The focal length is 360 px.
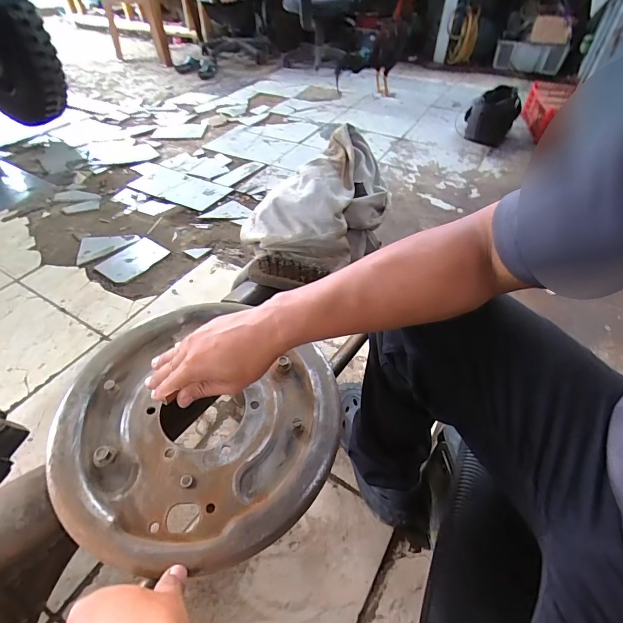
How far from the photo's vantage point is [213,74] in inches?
78.66

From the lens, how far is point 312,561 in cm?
61.4

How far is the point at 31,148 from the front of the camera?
1469mm

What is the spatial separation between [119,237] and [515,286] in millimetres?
1168

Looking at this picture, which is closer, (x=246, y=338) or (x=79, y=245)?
(x=246, y=338)

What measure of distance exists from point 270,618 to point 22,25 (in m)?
1.795

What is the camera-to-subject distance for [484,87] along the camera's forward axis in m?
1.555

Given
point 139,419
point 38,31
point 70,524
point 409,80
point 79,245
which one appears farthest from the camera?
point 409,80

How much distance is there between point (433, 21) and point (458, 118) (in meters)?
0.348

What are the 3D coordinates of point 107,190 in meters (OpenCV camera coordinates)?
(-0.741, -0.438, 1.321)

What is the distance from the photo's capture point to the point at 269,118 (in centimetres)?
173.0

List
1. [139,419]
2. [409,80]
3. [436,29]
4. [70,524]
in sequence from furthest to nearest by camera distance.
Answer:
[409,80]
[436,29]
[139,419]
[70,524]

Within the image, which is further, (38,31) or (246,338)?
(38,31)

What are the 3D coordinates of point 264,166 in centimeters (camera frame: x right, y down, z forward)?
(-18.8, -58.3, 145.9)

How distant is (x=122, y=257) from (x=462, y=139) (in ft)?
4.270

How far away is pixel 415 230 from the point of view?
1190 mm

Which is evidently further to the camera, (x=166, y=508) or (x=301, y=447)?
(x=301, y=447)

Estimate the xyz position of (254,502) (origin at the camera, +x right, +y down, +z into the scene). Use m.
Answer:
(-0.055, 0.185, 0.353)

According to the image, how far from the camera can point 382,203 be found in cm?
56.4

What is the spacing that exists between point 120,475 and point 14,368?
2.212ft

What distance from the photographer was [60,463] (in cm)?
35.1

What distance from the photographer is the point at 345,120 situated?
1632mm

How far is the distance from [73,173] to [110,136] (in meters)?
0.310
